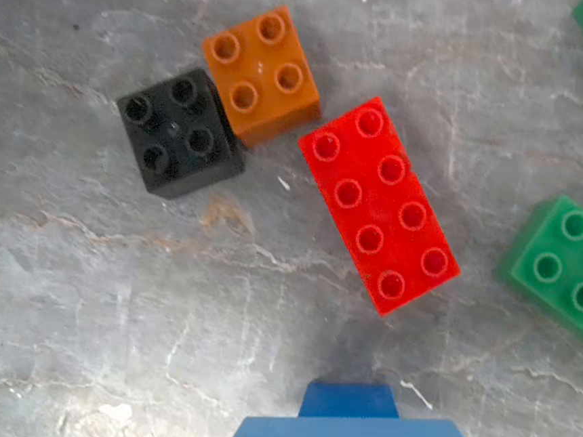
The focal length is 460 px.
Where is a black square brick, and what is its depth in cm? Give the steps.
Location: (186, 146)
Opposite edges: (133, 153), (225, 117)
Size in the image = √((225 - 133)² + (153 - 117)²) = 99 px
Actual size ≈ 3.3 cm
Distance = focal length · actual size / size in the image = 460 · 3.3 / 99 = 15.3 cm
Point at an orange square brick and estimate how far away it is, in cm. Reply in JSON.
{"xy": [254, 55], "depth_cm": 15.4}
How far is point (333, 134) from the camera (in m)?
0.155
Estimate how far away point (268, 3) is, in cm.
17.2
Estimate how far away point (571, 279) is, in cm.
15.7
